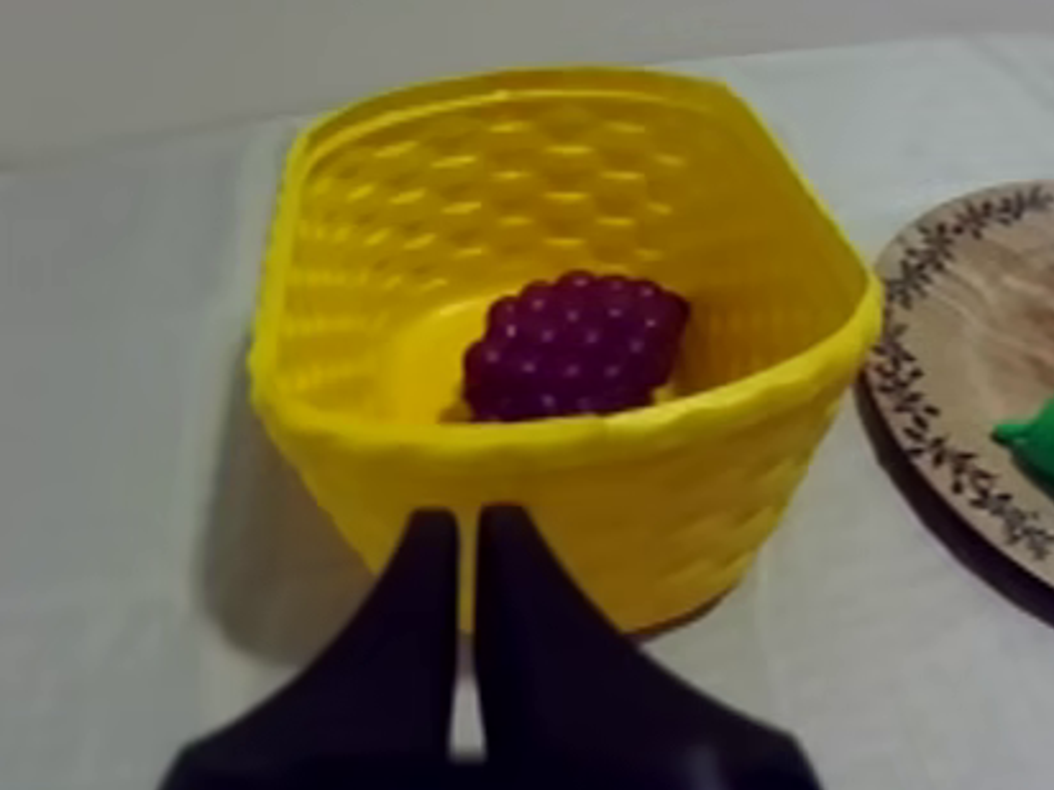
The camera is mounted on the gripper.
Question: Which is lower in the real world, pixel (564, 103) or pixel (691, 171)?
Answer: It's pixel (691, 171).

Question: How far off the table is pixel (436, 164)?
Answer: Its height is 2.9 inches.

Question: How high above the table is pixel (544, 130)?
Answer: Its height is 3.2 inches.

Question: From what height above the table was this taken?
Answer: It's 11.3 inches up.

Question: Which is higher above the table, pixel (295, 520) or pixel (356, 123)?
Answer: It's pixel (356, 123).

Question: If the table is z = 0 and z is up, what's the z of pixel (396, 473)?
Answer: It's 4.1 inches up.

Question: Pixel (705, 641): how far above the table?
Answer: Its height is 0.0 inches.

